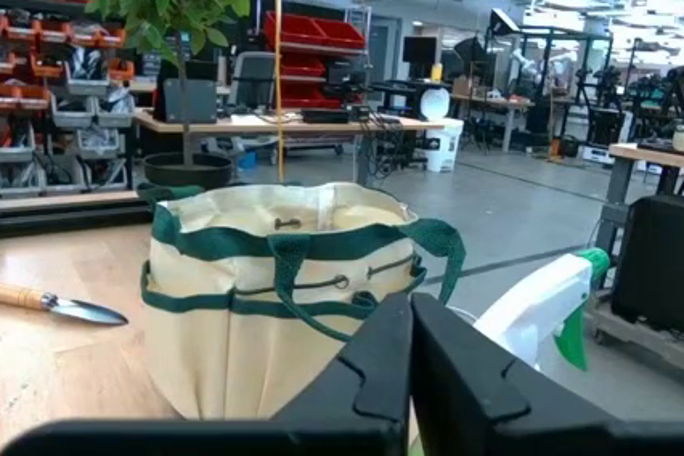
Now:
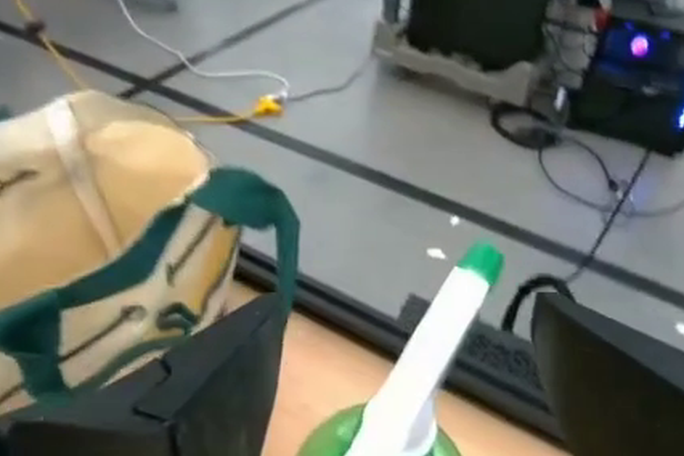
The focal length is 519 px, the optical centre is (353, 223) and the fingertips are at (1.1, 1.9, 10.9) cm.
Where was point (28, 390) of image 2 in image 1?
[276, 291]
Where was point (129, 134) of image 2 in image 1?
[362, 214]
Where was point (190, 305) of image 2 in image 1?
[375, 296]
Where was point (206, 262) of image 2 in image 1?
[393, 283]
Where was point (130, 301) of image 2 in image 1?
[343, 272]
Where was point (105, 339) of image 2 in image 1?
[320, 289]
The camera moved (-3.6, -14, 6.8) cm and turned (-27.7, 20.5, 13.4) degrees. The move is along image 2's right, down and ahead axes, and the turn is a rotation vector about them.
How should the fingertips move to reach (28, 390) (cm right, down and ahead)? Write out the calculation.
In image 1: (276, 291)
Lens distortion: small
Without the rotation = (276, 291) rotated by (27.7, -20.5, -13.4) degrees = (44, 68)
Shift in y = 68 - 390 = -322 px
Pixels from centre = 68 - 223 = -155 px
Depth = (focal length * move down - pixels from centre * move ahead) / shift = (519 * (-14) - (-155) * 6.8) / (-322) = (-7266 - (-1054)) / (-322) = -6212 / (-322) = 19.3 cm
Right of the camera ≈ -12.3 cm
Down from the camera ≈ 6.3 cm
Offset = (right, down, depth) - fingertips = (-12.3, 6.3, 19.3) - (1.1, 1.9, 10.9) = (-13.4, 4.4, 8.4) cm
Would the fingertips close on that exact spot? no
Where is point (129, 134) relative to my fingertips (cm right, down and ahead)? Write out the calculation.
In image 1: (362, 214)
Lens distortion: small
Without the rotation = (362, 214) rotated by (27.7, -20.5, -13.4) degrees = (116, -49)
Shift in y = -49 - 134 = -183 px
Pixels from centre = -49 - 223 = -272 px
Depth = (focal length * move down - pixels from centre * move ahead) / shift = (519 * (-14) - (-272) * 6.8) / (-183) = (-7266 - (-1849.6)) / (-183) = -5416.4 / (-183) = 29.6 cm
Right of the camera ≈ -12.9 cm
Down from the camera ≈ -5.2 cm
Offset = (right, down, depth) - fingertips = (-12.9, -5.2, 29.6) - (1.1, 1.9, 10.9) = (-14.0, -7.1, 18.7) cm
Would the fingertips close on that exact spot? no
